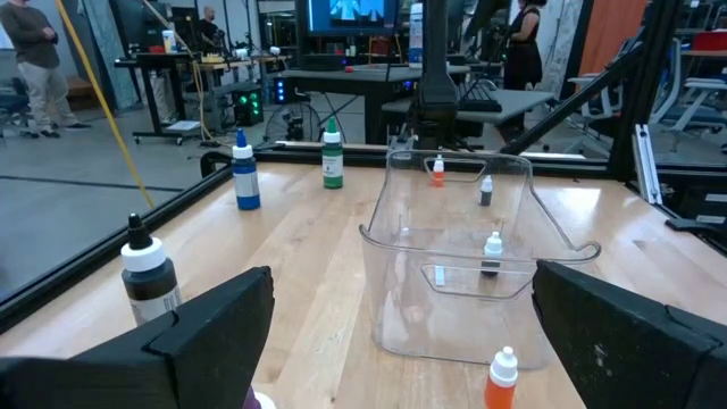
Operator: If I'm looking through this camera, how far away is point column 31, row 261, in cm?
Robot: It's 183.3 centimeters away.
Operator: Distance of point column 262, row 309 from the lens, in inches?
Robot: Approximately 3.8 inches.
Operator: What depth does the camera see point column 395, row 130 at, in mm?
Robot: Point column 395, row 130 sits about 1061 millimeters away.
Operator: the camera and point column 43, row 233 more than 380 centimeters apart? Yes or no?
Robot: No
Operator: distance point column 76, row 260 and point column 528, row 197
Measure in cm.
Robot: I'd say 50.7 centimeters.
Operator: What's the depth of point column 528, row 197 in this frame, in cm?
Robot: 42.2 centimeters or so.
